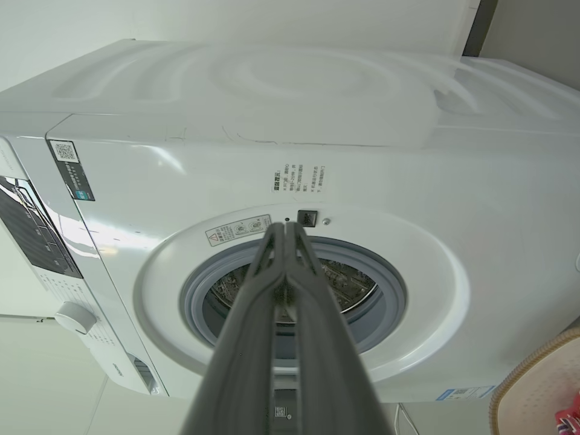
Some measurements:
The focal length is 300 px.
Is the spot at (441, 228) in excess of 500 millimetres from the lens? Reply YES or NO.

NO

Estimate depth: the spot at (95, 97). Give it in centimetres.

31.6 centimetres

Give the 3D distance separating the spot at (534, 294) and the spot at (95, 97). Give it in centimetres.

61.3 centimetres

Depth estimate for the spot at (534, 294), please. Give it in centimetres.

41.4 centimetres

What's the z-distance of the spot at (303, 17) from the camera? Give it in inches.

28.1 inches

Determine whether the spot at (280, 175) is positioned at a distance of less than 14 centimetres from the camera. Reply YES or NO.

NO

